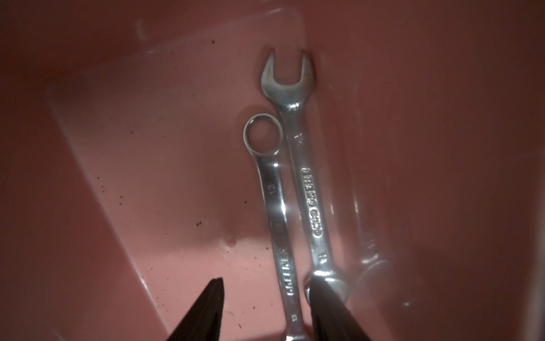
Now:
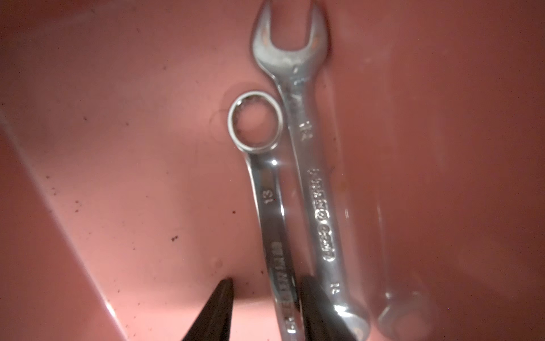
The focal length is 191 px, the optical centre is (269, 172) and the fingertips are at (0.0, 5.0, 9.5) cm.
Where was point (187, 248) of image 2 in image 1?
[208, 231]
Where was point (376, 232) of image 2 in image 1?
[351, 214]
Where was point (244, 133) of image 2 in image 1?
[254, 142]
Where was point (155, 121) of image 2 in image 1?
[186, 133]
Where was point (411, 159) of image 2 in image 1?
[374, 160]
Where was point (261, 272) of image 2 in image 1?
[266, 249]
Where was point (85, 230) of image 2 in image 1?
[126, 219]
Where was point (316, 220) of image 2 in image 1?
[307, 206]
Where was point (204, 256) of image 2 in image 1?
[221, 237]
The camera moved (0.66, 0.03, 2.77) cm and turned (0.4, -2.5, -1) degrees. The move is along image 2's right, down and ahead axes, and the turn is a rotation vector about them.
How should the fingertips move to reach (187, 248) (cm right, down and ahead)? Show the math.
Same point in image 1: (208, 231)
Lens distortion: small
With the camera's turn undone = (208, 231) rotated by (-0.4, 2.5, 1) degrees = (216, 231)
Parallax in x = 216 - 187 = 29 px
Pixels from centre = 216 - 269 = -53 px
Depth = (focal length * move right - pixels from centre * move ahead) / parallax = (191 * 0.66 - (-53) * 2.77) / 29 = (126.06 - (-146.81)) / 29 = 272.87 / 29 = 9.4 cm
Right of the camera: about -4.0 cm
Down from the camera: about 3.5 cm
Offset = (right, down, depth) - fingertips = (-4.0, 3.5, 9.4) - (0.0, 5.0, 9.5) = (-4.0, -1.5, -0.1) cm
Between the fingers? maybe
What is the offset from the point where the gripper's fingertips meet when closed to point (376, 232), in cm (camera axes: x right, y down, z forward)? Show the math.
Same point in image 1: (351, 214)
Lens distortion: small
With the camera's turn undone = (351, 214) rotated by (-0.4, 2.5, 1) degrees = (360, 218)
Parallax in x = 360 - 376 = -16 px
Pixels from centre = 360 - 269 = 91 px
Depth = (focal length * move right - pixels from centre * move ahead) / parallax = (191 * 0.66 - 91 * 2.77) / (-16) = (126.06 - 252.07) / (-16) = -126.01 / (-16) = 7.9 cm
Right of the camera: about 4.4 cm
Down from the camera: about 2.3 cm
Offset = (right, down, depth) - fingertips = (4.4, 2.3, 7.9) - (0.0, 5.0, 9.5) = (4.4, -2.7, -1.6) cm
Between the fingers? no
